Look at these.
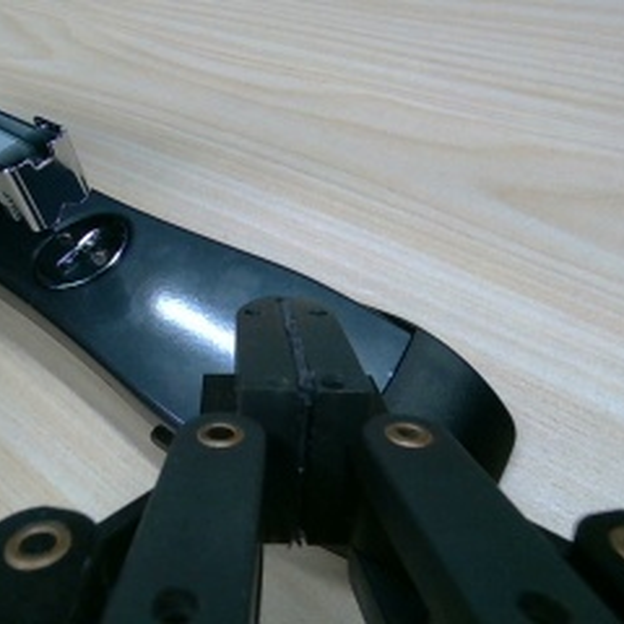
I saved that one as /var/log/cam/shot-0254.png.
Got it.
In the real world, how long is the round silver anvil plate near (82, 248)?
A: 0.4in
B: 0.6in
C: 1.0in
C: 1.0in
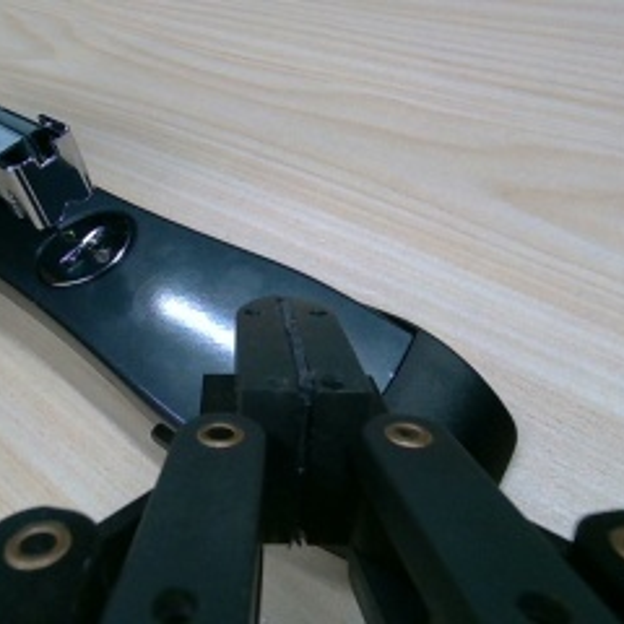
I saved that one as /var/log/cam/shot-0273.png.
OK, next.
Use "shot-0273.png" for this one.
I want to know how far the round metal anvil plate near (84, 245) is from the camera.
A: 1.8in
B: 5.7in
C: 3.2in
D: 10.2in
B: 5.7in
